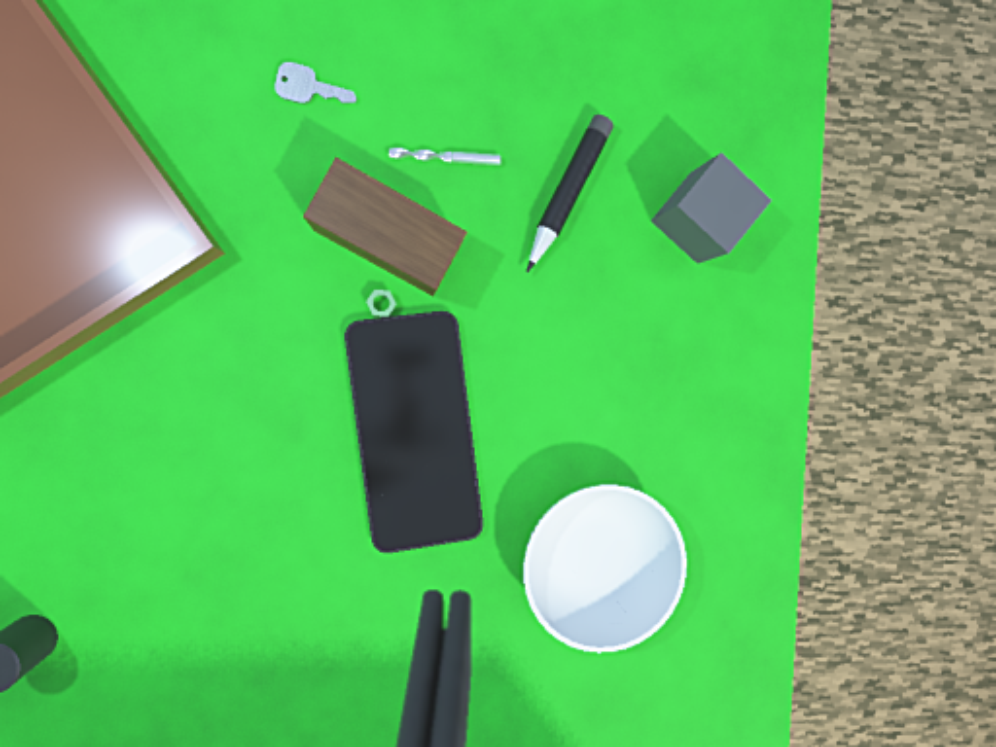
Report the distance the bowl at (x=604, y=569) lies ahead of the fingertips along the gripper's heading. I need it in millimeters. 245
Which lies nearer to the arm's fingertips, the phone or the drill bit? phone
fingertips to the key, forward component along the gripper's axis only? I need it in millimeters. 347
